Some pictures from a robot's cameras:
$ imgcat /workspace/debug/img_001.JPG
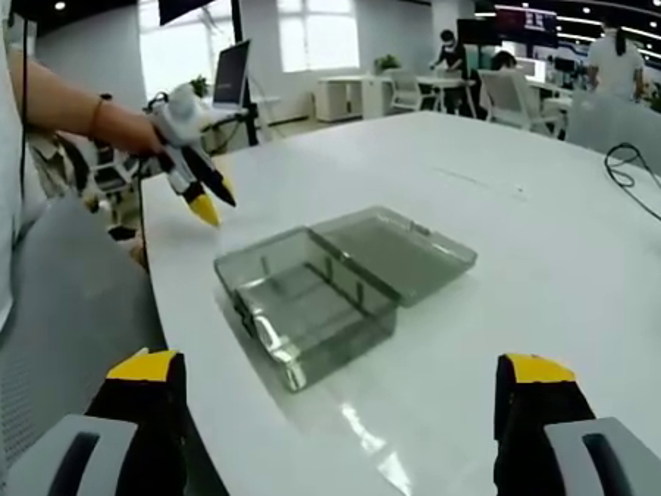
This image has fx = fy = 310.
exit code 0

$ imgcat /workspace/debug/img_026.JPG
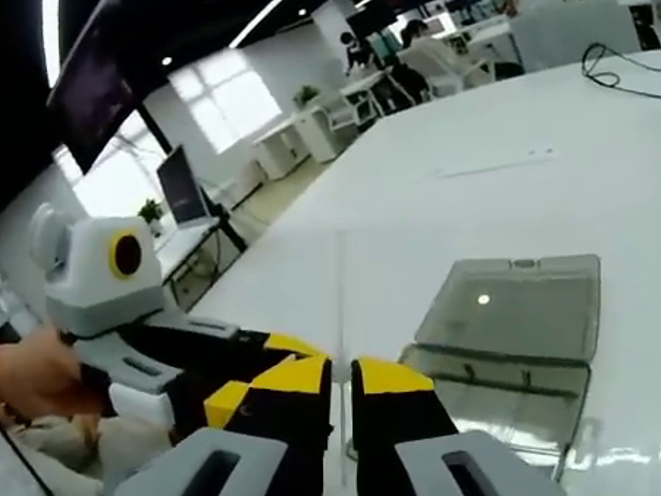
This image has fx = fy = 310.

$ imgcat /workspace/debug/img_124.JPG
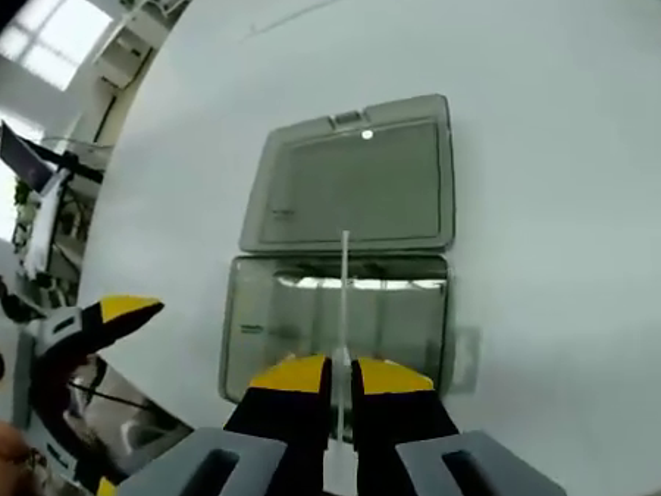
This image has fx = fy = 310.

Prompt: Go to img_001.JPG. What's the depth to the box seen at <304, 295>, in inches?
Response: Around 12.9 in.

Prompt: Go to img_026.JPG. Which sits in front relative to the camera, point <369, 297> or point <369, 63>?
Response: Pretty sure it's point <369, 297>.

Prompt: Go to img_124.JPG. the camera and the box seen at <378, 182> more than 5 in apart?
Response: yep

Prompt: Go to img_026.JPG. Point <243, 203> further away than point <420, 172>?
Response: yep

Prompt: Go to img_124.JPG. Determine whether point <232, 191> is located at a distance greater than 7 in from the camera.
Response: yep

